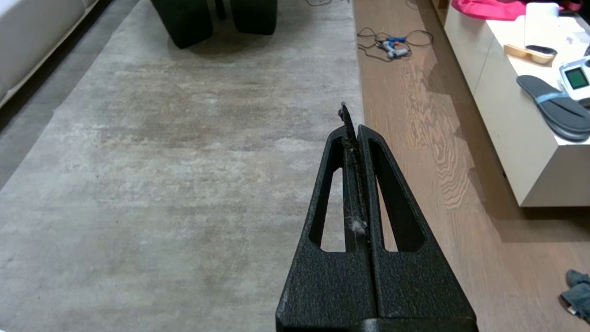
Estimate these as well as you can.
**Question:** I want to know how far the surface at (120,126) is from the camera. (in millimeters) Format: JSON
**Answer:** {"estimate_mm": 1703}

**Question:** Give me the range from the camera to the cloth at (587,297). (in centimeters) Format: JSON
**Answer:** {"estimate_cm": 100.7}

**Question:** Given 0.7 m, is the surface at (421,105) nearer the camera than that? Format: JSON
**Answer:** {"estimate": false}

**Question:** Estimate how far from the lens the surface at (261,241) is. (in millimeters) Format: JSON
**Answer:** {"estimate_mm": 1279}

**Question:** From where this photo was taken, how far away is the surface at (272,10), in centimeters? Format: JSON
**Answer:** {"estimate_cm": 204.2}

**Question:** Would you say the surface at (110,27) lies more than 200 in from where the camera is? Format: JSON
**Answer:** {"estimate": false}

